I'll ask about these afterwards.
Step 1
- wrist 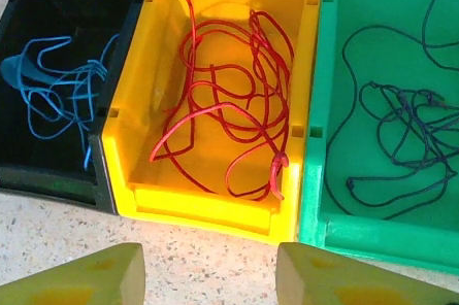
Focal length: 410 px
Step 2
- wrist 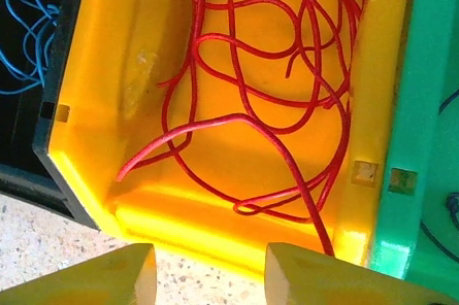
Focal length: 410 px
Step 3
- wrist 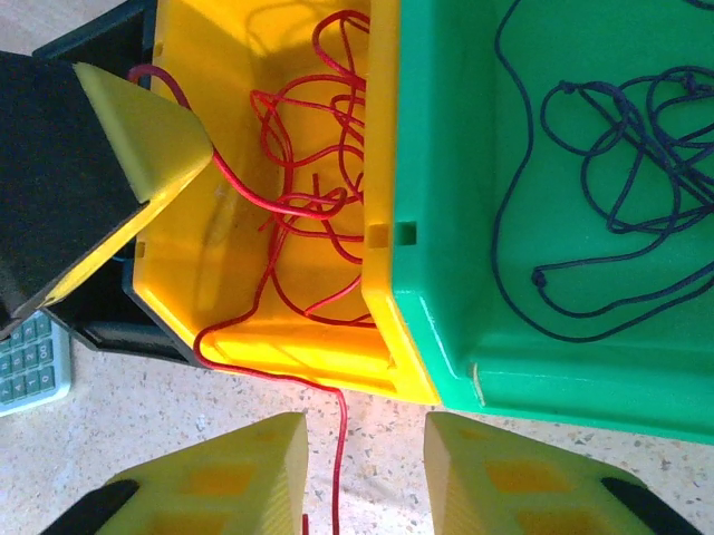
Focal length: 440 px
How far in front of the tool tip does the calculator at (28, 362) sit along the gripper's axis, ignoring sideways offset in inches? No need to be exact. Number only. 8
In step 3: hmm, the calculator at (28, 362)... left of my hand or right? left
